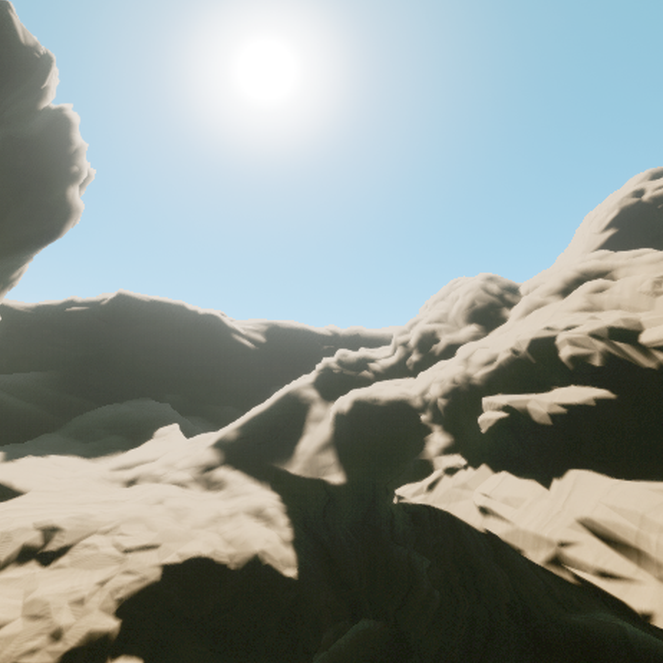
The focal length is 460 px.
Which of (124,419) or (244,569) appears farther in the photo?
(124,419)

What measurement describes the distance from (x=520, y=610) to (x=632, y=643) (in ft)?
10.8

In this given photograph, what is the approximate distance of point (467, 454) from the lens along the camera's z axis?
66.4 ft

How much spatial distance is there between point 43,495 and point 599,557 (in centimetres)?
2379

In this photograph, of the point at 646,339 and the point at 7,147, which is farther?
the point at 7,147

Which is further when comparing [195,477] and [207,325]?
[207,325]

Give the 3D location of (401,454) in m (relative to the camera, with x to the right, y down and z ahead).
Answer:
(3.72, 6.47, 24.63)

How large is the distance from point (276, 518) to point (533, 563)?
44.9 ft

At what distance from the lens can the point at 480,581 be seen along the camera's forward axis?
17.3 meters

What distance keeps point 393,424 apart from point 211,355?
31.6m

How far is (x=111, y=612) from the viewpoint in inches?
682

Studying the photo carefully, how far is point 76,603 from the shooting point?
1712cm

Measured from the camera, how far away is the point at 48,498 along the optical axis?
23.0m

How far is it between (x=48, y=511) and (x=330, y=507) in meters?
13.3

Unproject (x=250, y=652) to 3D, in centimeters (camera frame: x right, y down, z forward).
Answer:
(-318, 1264, 1885)

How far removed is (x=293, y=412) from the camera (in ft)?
105

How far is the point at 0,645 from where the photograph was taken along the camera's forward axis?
1526cm

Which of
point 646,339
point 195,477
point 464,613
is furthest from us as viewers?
point 195,477

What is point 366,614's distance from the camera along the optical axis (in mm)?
23245

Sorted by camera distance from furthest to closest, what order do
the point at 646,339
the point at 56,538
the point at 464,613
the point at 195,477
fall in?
1. the point at 195,477
2. the point at 56,538
3. the point at 464,613
4. the point at 646,339

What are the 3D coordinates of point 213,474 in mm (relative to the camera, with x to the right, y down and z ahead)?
(-6876, 8281, 27369)

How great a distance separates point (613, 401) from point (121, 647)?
62.0 ft

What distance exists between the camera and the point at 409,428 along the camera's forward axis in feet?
83.1
